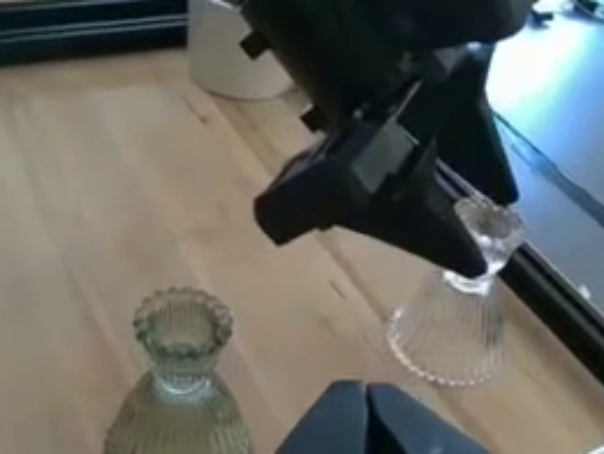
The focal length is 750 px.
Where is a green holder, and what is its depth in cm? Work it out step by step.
Location: (174, 408)
Edges: (121, 404), (237, 404)
Apparent size = 237 − 121 = 116 px
Real size ≈ 5.1 cm
Distance from the camera = focal length × real size ÷ apparent size = 750 × 5.1 ÷ 116 = 33.0 cm
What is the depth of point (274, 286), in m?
0.449
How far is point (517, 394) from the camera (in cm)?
41.2
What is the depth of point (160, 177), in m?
0.512
